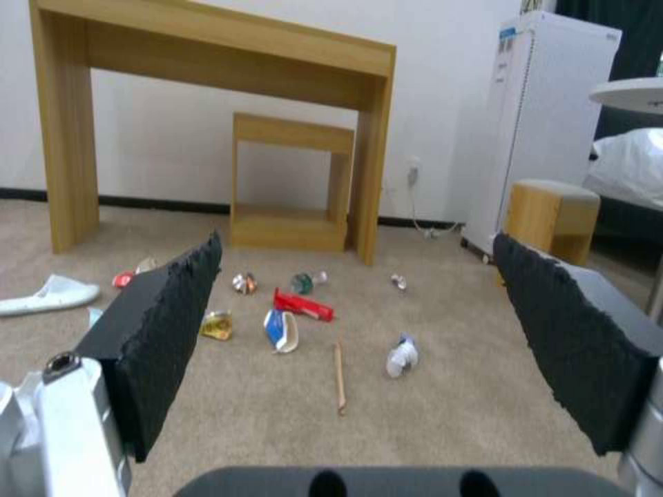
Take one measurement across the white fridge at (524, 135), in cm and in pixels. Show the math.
Real span: about 56.9 cm
Edge pixels: (484, 125), (589, 151)
Apparent span = sqrt((589 - 484)^2 + (151 - 125)^2) = 108 px
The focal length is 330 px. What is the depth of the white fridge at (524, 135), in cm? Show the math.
Depth = focal length * real span / apparent span = 330 * 56.9 / 108 = 173.9 cm
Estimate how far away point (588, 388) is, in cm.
8.9
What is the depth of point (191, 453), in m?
0.65
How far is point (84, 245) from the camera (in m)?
1.37
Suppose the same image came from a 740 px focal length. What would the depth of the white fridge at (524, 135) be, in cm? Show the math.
Depth = focal length * real span / apparent span = 740 * 56.9 / 108 = 389.9 cm
